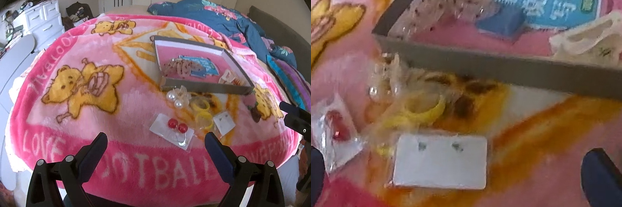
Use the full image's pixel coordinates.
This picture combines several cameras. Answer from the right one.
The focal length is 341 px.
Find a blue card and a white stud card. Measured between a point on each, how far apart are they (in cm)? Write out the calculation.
Blue card: pixel (547, 6), depth ≈ 34.5 cm
White stud card: pixel (439, 161), depth ≈ 22.9 cm
Gap in the image plane ≈ 16.7 cm
Depth gap = 34.5 - 22.9 = 11.6 cm
Straight-line distance = √(gap in the image plane² + depth gap²) = √(16.7² + 11.6²) = 20.3 cm
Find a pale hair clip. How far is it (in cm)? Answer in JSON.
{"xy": [592, 40], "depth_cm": 26.3}
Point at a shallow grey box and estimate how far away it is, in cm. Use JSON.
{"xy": [528, 78], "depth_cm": 27.3}
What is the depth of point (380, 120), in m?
0.269
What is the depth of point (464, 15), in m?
0.315
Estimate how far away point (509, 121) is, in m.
0.257
